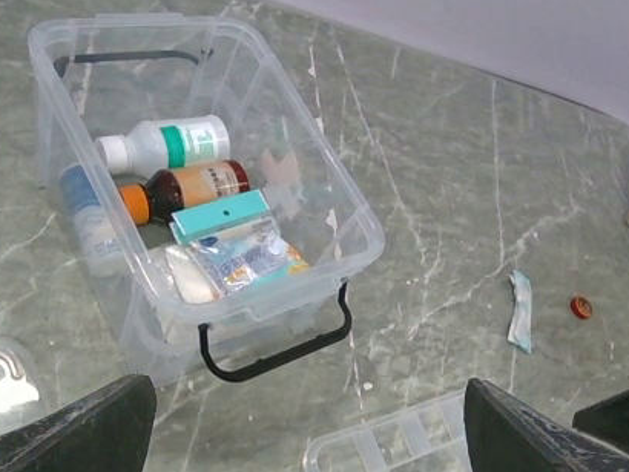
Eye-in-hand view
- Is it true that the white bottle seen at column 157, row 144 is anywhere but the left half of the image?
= no
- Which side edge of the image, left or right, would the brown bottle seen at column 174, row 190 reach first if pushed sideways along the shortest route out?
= left
